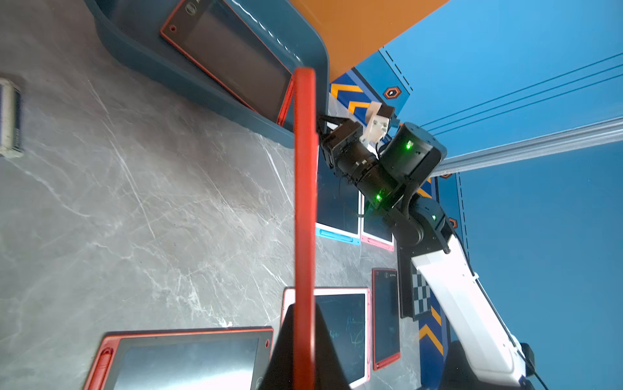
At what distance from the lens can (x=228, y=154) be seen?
35.3 centimetres

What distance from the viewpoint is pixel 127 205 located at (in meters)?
0.256

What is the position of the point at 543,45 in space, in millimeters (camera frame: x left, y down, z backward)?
(-486, -277, -443)

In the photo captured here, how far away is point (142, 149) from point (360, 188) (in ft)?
1.029

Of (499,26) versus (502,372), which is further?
(499,26)

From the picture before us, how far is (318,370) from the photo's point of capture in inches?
2.38

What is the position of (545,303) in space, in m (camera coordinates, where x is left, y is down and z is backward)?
(-0.669, 0.290, -0.603)

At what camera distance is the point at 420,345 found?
2.475 ft

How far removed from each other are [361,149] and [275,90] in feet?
0.689

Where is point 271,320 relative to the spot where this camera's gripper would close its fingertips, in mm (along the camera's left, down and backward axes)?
(56, 150, -269)

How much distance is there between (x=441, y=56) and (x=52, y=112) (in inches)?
25.91

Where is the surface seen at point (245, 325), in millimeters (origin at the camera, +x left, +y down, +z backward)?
(90, 191, -333)

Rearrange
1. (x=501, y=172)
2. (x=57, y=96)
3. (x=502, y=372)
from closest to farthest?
(x=57, y=96)
(x=502, y=372)
(x=501, y=172)

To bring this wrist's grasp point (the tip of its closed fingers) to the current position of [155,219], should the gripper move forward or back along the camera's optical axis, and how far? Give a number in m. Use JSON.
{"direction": "forward", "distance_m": 0.178}

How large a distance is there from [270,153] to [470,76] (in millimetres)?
513

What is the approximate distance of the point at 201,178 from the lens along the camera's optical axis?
1.047ft

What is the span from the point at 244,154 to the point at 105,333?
26.8cm

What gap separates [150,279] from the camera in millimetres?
261

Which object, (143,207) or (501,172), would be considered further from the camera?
(501,172)

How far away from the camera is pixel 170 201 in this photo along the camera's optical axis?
0.288 meters

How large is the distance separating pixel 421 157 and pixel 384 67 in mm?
338

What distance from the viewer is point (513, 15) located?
0.400 m

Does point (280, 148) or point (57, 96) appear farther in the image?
point (280, 148)

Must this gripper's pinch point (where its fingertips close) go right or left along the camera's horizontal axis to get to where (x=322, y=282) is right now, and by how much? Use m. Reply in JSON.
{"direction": "right", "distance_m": 0.036}

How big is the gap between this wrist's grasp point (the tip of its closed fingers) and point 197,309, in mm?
261

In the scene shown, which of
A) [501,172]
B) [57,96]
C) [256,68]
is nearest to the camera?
[57,96]

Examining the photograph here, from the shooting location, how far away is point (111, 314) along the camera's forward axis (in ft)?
0.768
